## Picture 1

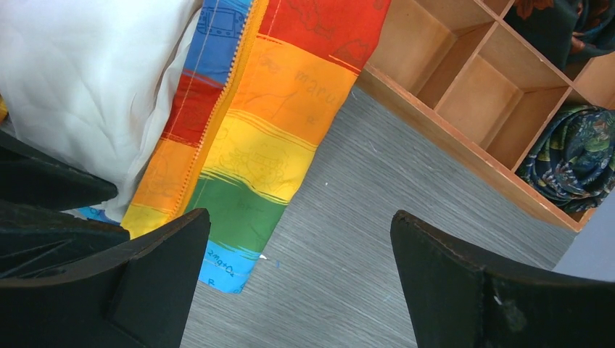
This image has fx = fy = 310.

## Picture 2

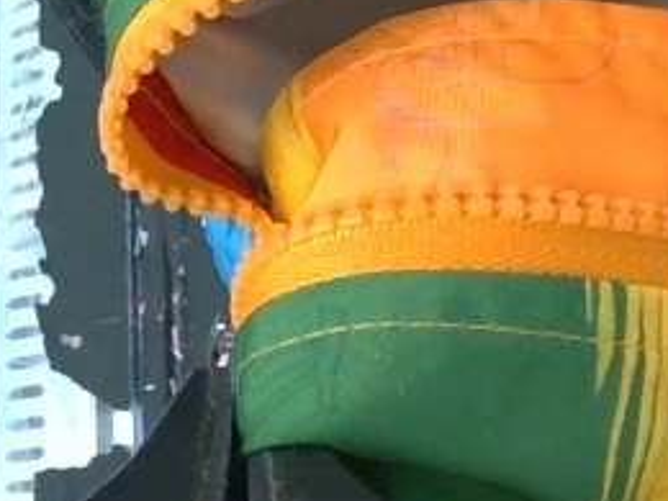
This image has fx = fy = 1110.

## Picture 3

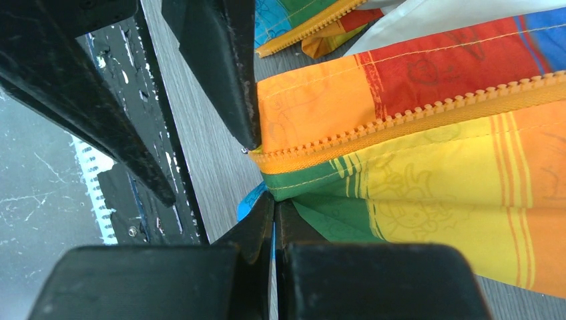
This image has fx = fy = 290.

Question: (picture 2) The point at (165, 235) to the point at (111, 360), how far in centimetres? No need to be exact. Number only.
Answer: 5

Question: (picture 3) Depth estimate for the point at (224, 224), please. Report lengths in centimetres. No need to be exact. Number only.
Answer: 26

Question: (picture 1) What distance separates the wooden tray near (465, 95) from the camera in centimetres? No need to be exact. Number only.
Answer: 28

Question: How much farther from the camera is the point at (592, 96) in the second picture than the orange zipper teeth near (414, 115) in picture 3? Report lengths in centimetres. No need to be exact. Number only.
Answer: 3

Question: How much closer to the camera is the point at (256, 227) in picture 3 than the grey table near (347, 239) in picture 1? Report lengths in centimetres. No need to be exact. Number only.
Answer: 20

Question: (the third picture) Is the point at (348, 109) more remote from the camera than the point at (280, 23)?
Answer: No.

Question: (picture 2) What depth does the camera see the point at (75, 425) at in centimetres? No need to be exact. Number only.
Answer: 37

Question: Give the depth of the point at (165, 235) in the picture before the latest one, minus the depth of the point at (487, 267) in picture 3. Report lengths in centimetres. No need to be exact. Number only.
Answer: 25

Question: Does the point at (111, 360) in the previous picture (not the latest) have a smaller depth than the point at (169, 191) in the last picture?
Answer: No.

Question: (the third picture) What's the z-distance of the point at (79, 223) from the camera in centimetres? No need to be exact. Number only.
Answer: 33

